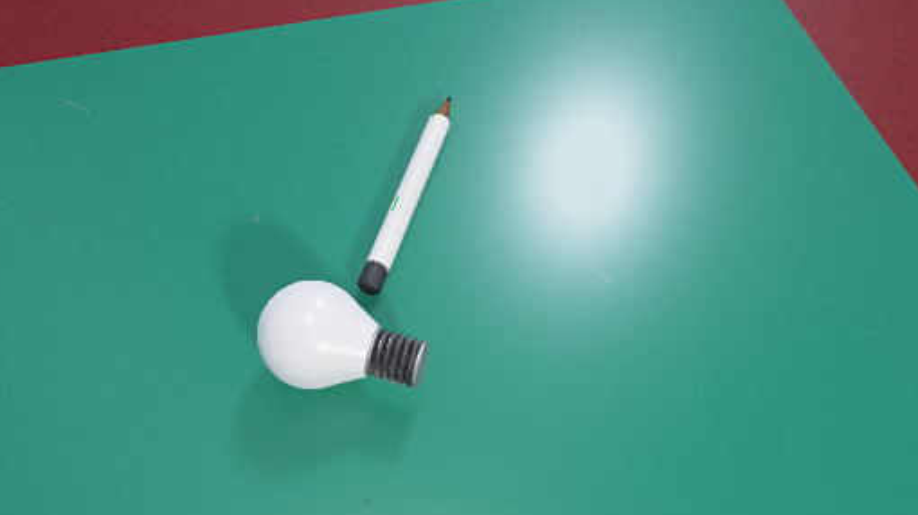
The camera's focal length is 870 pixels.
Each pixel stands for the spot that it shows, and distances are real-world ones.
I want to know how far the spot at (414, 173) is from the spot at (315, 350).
Around 0.10m.
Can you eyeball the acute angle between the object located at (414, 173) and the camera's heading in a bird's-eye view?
Around 14°.
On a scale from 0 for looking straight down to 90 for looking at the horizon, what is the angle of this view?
Around 35°.
